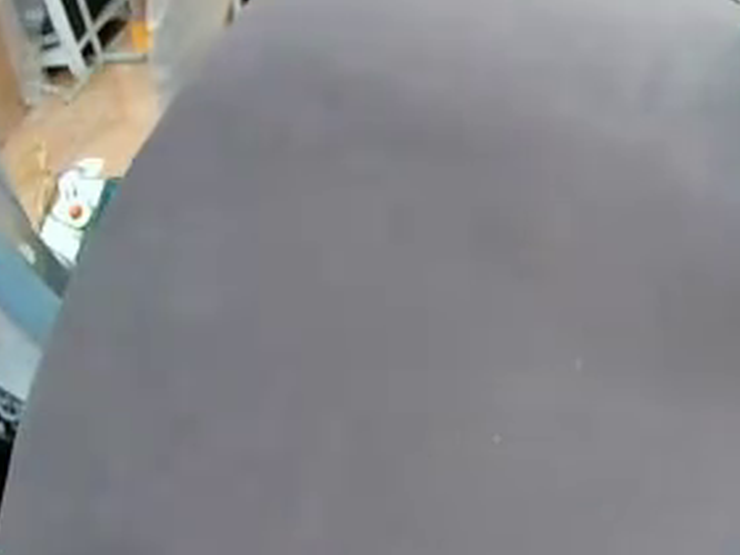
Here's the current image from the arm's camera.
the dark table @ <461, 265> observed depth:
0.424 meters.
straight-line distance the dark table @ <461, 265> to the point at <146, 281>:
0.259 meters.
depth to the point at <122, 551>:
0.336 meters.
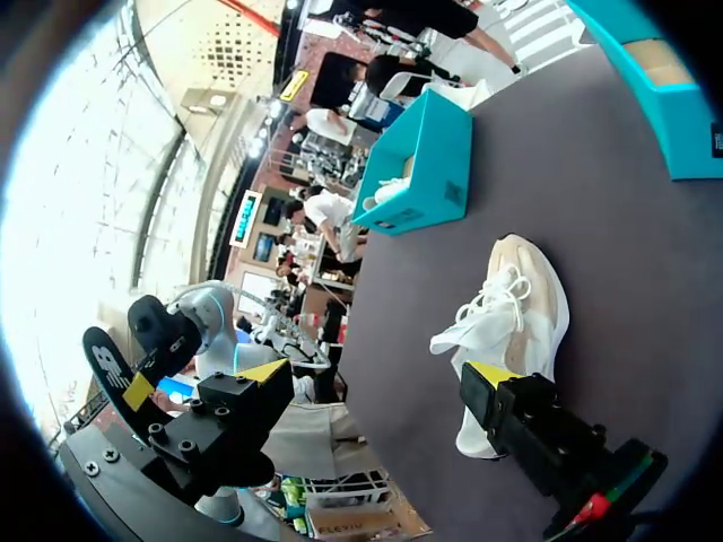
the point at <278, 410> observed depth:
0.090 meters.
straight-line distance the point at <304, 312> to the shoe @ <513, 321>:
2.661 meters.
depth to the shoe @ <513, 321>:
0.208 meters.
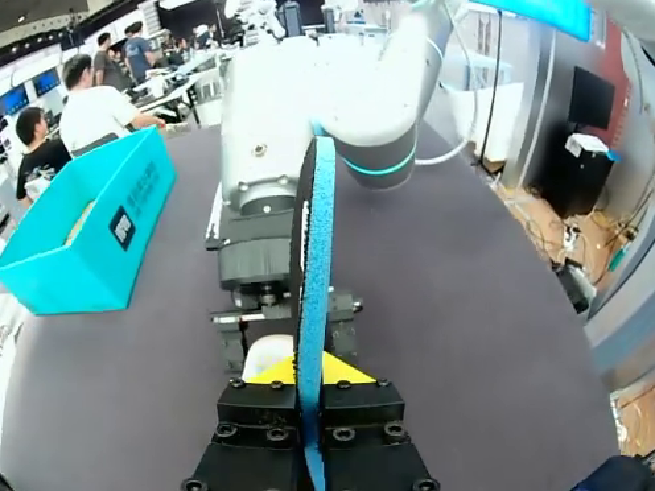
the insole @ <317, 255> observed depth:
0.085 meters.
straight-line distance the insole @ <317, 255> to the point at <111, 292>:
0.370 meters.
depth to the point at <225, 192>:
0.235 meters.
